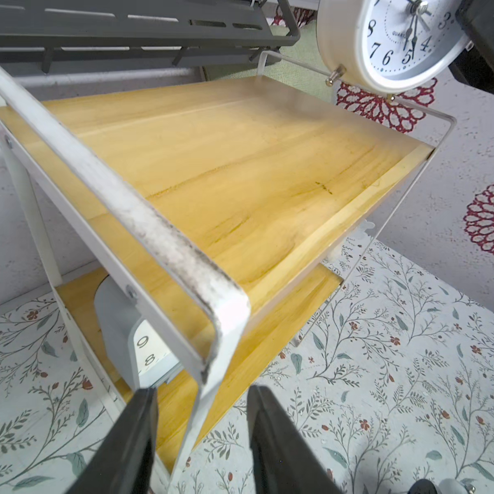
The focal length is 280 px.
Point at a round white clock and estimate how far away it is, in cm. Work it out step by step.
Position in the image: (394, 42)
Opposite edges: (318, 46), (465, 46)
Span in the image = 465 - 318 = 147 px
Real span: about 8.9 cm
Distance = focal length * real span / span in the image = 280 * 8.9 / 147 = 17.0 cm
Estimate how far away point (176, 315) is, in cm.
8.8
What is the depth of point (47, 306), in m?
0.448
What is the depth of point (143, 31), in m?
0.290
